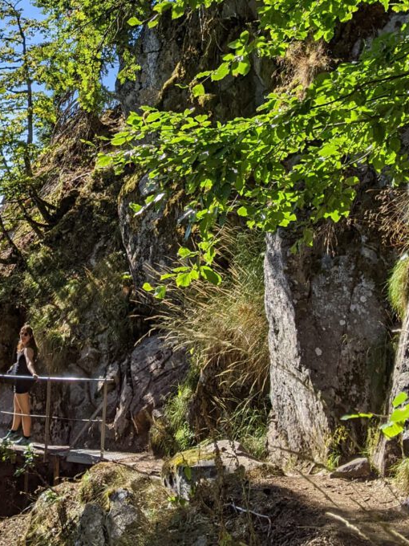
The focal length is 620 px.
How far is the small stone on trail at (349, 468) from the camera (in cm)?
527.7
